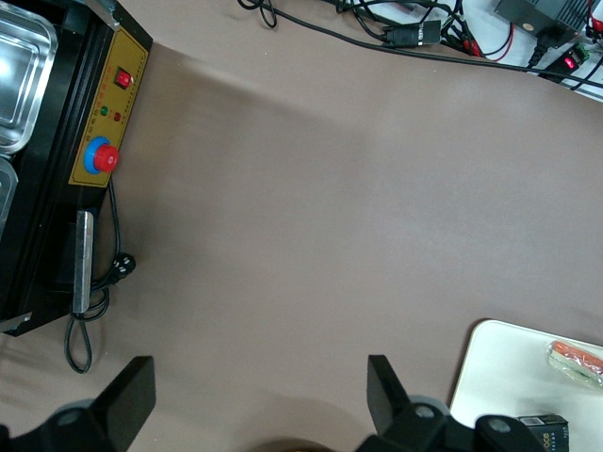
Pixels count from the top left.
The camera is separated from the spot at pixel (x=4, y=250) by 37 centimeters.
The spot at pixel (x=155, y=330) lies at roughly 59 centimeters from the camera.
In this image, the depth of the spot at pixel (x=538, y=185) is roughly 59 centimeters.
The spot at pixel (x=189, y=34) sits 56 centimeters from the camera.
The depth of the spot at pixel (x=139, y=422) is 12 centimeters.
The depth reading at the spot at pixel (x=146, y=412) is 13 centimeters.
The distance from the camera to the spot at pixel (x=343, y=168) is 58 centimeters.
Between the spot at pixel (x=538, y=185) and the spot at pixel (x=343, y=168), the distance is 32 centimeters.
